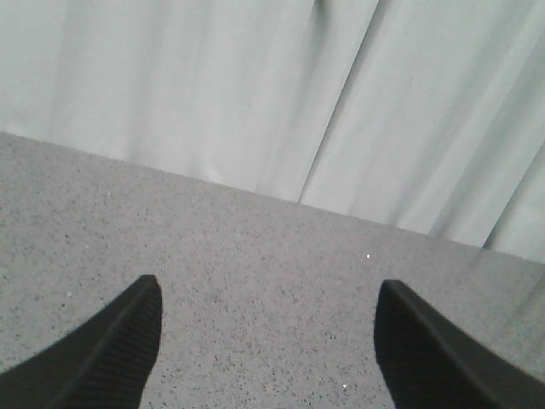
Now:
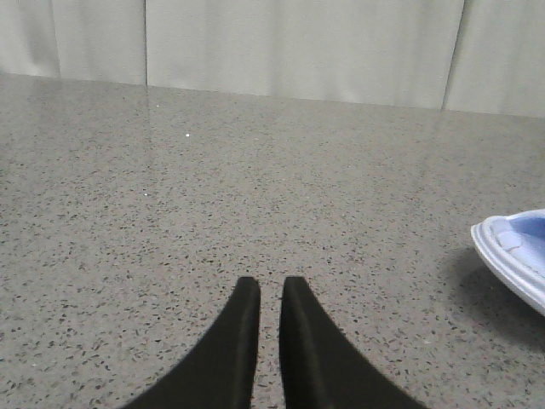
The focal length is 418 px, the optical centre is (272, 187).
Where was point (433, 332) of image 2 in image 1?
out of view
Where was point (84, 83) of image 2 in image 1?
out of view
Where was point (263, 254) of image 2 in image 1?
out of view
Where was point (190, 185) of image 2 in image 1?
out of view
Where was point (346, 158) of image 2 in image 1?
[183, 282]
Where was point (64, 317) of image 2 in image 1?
out of view
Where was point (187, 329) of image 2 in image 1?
out of view
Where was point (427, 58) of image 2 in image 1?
[292, 154]
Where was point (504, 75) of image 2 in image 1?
[356, 181]
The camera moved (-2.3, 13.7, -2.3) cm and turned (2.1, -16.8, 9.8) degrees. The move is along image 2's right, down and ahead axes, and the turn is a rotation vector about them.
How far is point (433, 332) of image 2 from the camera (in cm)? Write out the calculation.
In image 1: out of view, so can't triangulate
Depth ≈ 21.6 cm
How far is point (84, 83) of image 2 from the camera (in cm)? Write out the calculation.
In image 1: out of view, so can't triangulate
Depth ≈ 57.7 cm
